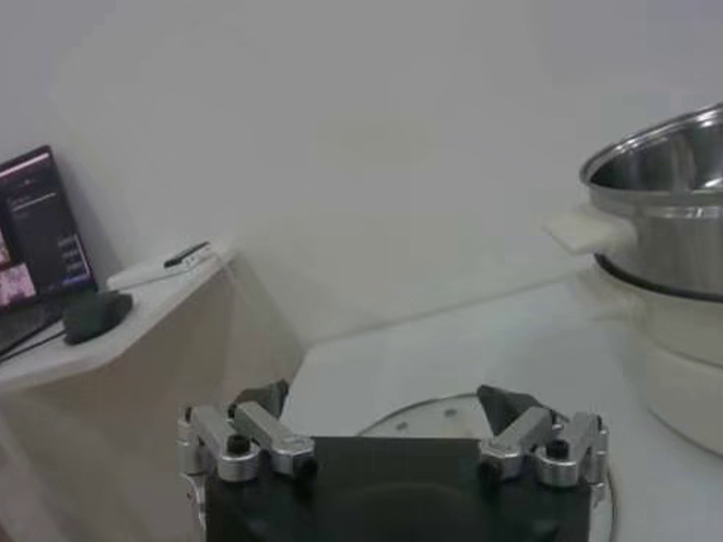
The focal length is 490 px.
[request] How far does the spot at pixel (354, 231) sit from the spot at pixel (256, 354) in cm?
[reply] 28.8 centimeters.
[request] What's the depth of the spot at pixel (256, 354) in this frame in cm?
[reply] 85.8 centimeters.
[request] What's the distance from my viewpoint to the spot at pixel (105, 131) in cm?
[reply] 78.2 centimeters.
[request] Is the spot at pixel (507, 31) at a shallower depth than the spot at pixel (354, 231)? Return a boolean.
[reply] True
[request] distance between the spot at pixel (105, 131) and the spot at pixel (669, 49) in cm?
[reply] 82.5 centimeters.
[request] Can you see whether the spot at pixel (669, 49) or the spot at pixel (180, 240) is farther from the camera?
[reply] The spot at pixel (180, 240).
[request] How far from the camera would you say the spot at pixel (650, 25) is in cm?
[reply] 59.8 centimeters.
